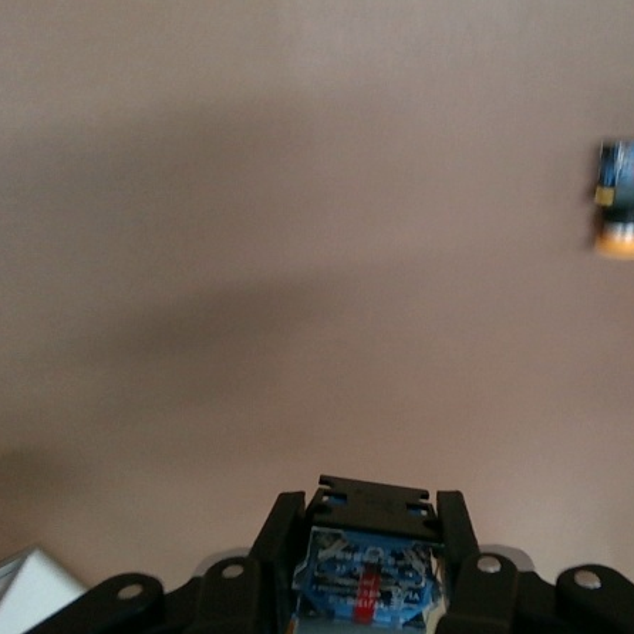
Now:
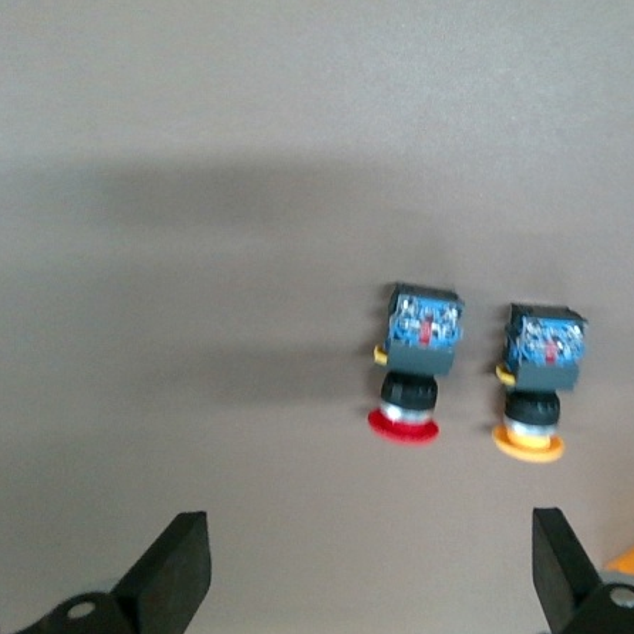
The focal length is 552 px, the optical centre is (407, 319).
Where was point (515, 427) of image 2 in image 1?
[618, 229]
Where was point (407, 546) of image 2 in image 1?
[538, 342]
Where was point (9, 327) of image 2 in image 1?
[244, 213]
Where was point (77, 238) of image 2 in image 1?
[289, 136]
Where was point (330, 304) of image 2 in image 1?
[473, 160]
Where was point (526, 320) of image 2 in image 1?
[622, 146]
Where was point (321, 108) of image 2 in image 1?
[459, 6]
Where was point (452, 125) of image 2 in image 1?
[555, 5]
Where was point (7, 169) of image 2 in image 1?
[236, 90]
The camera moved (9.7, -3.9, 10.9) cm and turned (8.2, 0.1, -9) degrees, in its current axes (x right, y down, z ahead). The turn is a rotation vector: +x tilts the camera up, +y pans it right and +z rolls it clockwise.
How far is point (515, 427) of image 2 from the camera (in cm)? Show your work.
In image 1: (618, 229)
Lens distortion: small
Corrected for the turn = (618, 229) rotated by (-8.2, -0.1, 9) degrees = (620, 342)
Shift in x = 620 − 515 = 105 px
Pixels from centre = 620 − 407 = 213 px
Depth = (focal length × move right − pixels from centre × move ahead) / shift = (552 × 9.7 − 213 × 10.9) / 105 = (5354.4 − 2321.7) / 105 = 3032.7 / 105 = 28.9 cm
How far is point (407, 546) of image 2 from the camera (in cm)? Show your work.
In image 1: (538, 342)
Lens distortion: small
Corrected for the turn = (538, 342) rotated by (-8.2, -0.1, 9) degrees = (528, 443)
Shift in x = 528 − 407 = 121 px
Pixels from centre = 528 − 407 = 121 px
Depth = (focal length × move right − pixels from centre × move ahead) / shift = (552 × 9.7 − 121 × 10.9) / 121 = (5354.4 − 1318.9) / 121 = 4035.5 / 121 = 33.4 cm
